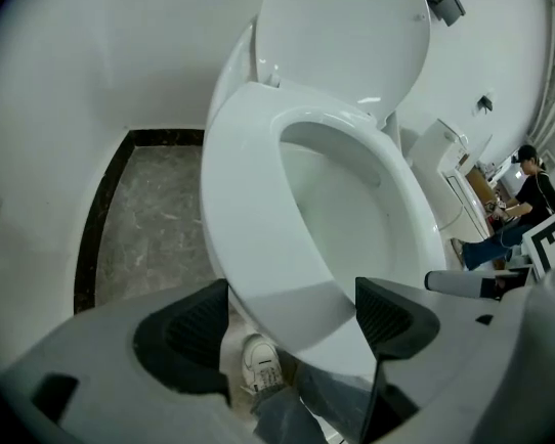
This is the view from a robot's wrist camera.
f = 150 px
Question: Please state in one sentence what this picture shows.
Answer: The picture shows a white toilet with its lid raised, viewed from above between the jaws of a gripper.

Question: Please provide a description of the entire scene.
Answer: A white toilet with a raised lid stands on a grey floor beside white walls with a dark border along their base. The jaws of a gripper with black tips occupy the lower part of the view, and a shoe and a trouser leg are visible beneath the toilet. In the background on the right, a person in a dark top, a dark cap and blue trousers is visible near other objects.

Question: How big is the depth gap between pixel (177, 205) and pixel (393, 128) in centimeters?
Answer: about 23.7 centimeters

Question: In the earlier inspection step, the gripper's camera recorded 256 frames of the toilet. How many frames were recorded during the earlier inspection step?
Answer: 256 frames

